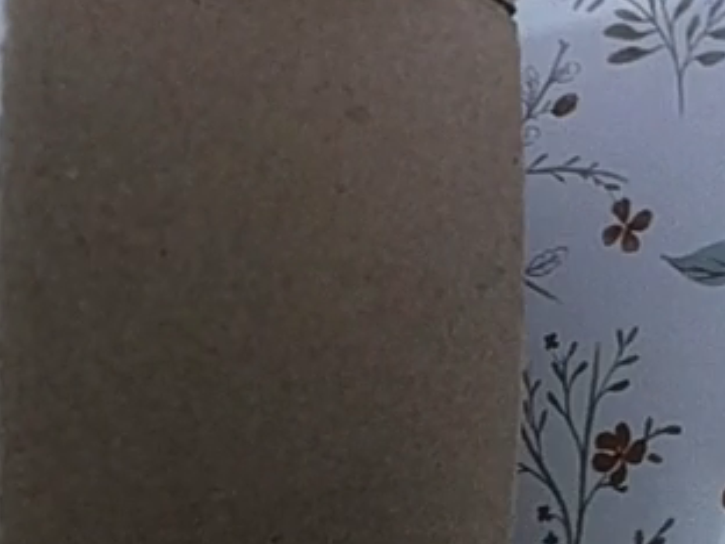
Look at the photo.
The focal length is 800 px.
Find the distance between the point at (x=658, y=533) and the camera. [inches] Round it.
about 6 in
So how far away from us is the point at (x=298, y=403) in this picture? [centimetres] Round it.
about 8 cm
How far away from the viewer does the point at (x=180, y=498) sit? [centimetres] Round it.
about 7 cm
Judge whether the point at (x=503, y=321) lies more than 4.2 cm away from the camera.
yes
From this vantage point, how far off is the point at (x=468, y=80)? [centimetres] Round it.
about 9 cm
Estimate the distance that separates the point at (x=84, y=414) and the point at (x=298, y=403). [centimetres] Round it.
about 2 cm
